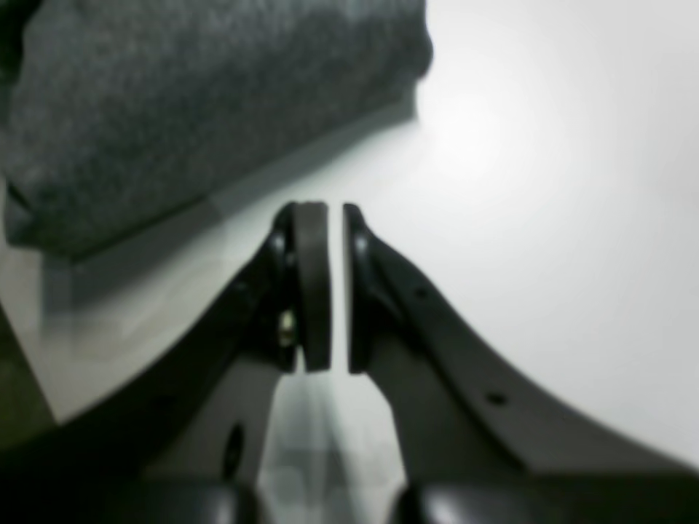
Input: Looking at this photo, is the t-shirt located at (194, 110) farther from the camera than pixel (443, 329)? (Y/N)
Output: Y.
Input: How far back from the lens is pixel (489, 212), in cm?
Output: The camera is 17.3 centimetres from pixel (489, 212).
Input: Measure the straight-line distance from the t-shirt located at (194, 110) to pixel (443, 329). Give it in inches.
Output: It comes to 5.4 inches.
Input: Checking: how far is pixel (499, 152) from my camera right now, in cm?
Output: 18.0 centimetres, roughly.
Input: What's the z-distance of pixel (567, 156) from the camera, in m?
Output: The depth is 0.176 metres.
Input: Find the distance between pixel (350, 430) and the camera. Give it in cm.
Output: The camera is 15.6 centimetres from pixel (350, 430).
